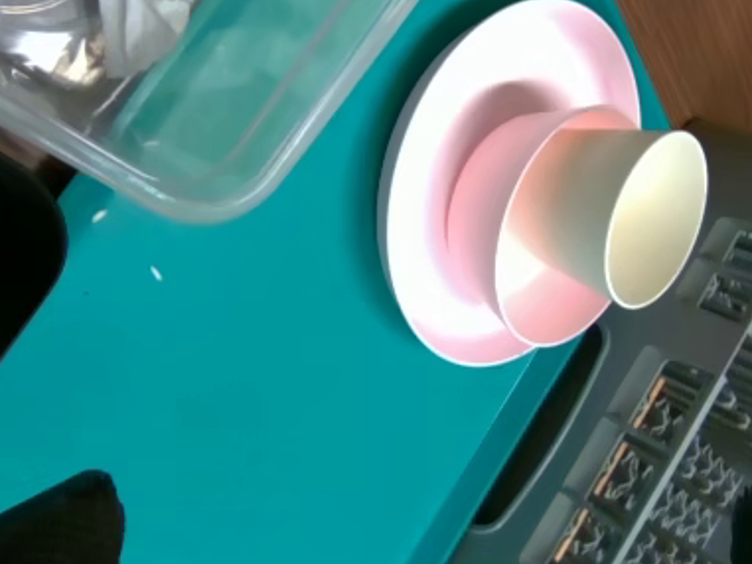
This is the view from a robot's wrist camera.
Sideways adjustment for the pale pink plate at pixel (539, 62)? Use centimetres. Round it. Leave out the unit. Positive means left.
-5

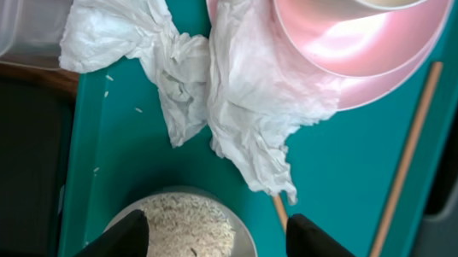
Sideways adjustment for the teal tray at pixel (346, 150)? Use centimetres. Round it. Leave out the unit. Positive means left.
-11

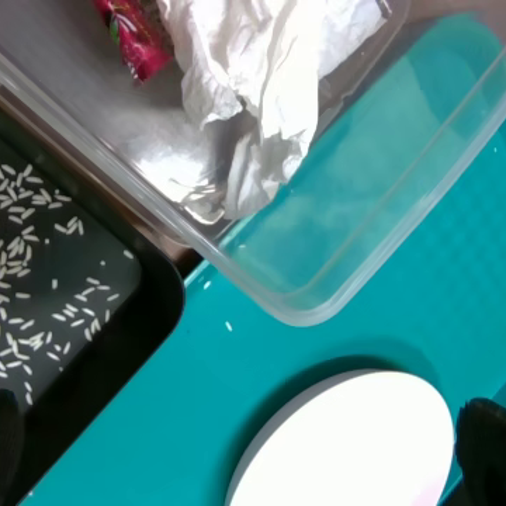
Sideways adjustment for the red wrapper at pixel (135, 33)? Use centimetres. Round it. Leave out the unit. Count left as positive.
+4

